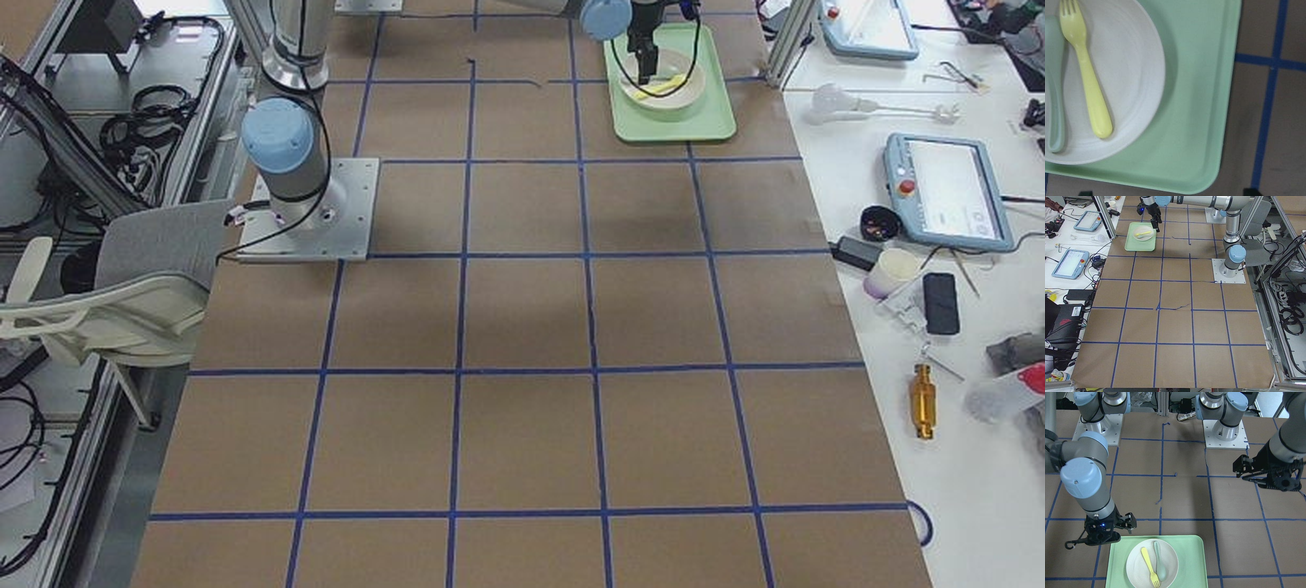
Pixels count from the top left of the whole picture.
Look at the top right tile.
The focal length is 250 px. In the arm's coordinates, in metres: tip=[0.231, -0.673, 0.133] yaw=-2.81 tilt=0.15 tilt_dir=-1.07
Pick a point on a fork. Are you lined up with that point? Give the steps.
Fork: at (1089, 84)
Spot straight below the gripper: (1162, 161)
Error right in the picture ≈ -0.079 m
Error up in the picture ≈ 0.088 m
Picture right, in the arm's axes = (cos(yaw), sin(yaw)) = (cos(-2.81), sin(-2.81)) = (-0.946, -0.326)
Picture up, in the arm's axes = (-sin(yaw), cos(yaw)) = (0.326, -0.946)
Move = error right * picture right + error up * picture up = -0.079 * (-0.946, -0.326) + 0.088 * (0.326, -0.946) = (0.103, -0.057) m
Goal = tip + move = (0.231, -0.673) + (0.103, -0.057) = (0.334, -0.730) m
Distance to move = sqrt(0.103^2 + (-0.057)^2) = 0.118 m
Lined up (within 0.02 m)? 0.118 >= 0.02, so no
